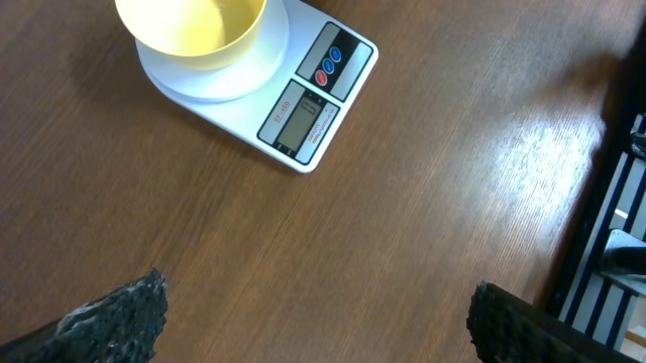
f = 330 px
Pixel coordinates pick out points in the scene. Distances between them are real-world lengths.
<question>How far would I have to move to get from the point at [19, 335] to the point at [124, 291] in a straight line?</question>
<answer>Roughly 31.7 centimeters</answer>
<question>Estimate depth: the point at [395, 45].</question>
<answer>Roughly 35.2 centimeters</answer>
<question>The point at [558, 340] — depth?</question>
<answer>Roughly 6.5 centimeters</answer>
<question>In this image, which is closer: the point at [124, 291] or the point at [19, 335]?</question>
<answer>The point at [124, 291]</answer>
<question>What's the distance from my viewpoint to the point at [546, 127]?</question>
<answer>Roughly 34.5 centimeters</answer>
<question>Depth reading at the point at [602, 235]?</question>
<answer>Roughly 31.1 centimeters</answer>
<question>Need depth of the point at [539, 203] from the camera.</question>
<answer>Roughly 33.0 centimeters</answer>
